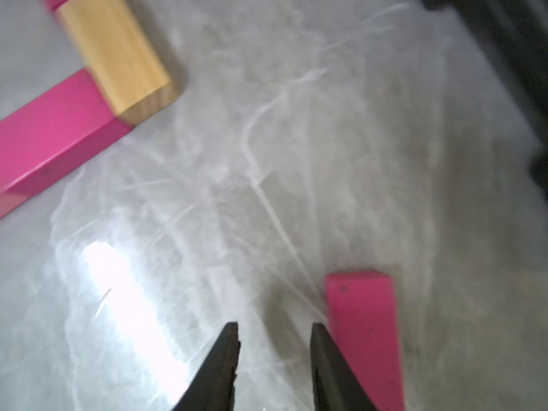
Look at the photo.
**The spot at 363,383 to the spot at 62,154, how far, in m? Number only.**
0.167

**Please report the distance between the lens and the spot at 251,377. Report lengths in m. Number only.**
0.115

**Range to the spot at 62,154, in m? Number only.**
0.107

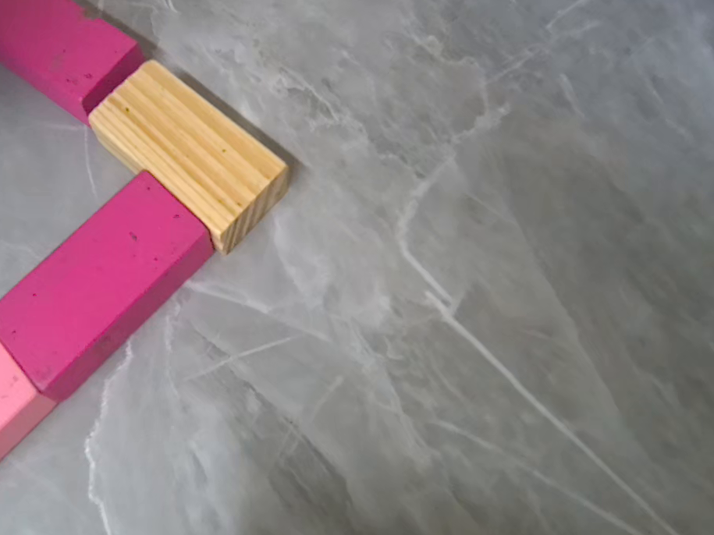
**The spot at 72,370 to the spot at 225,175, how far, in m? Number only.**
0.066

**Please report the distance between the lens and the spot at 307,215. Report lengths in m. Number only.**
0.164

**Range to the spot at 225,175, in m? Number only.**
0.149

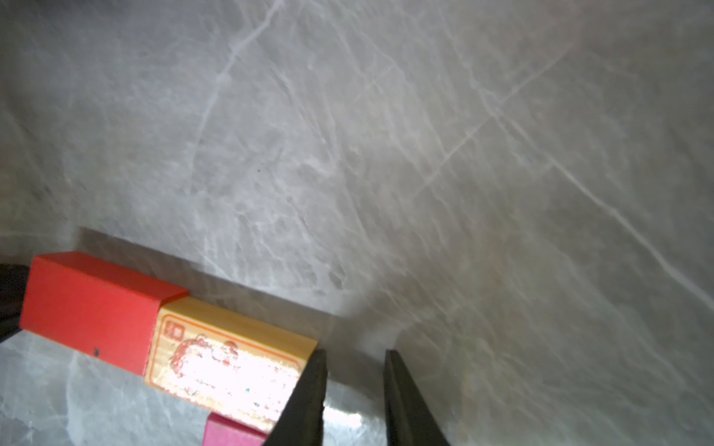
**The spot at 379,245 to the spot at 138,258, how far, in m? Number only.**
0.109

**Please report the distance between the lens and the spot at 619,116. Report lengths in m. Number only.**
0.089

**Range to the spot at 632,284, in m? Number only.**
0.088

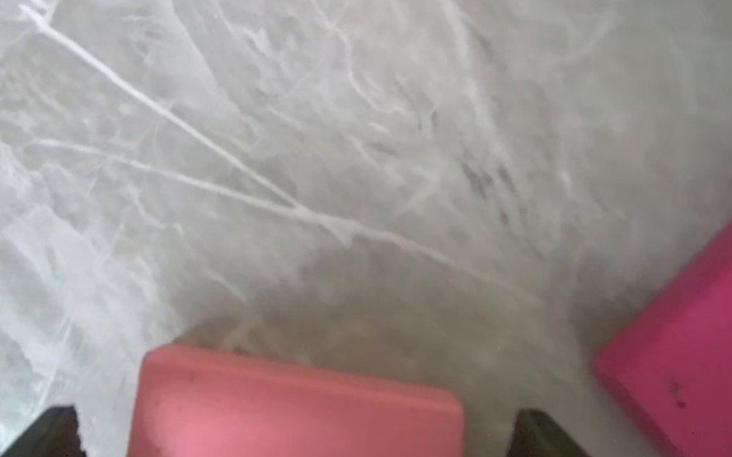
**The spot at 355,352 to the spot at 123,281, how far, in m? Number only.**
0.053

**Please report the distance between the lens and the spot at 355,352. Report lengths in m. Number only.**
0.123

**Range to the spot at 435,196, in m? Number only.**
0.125

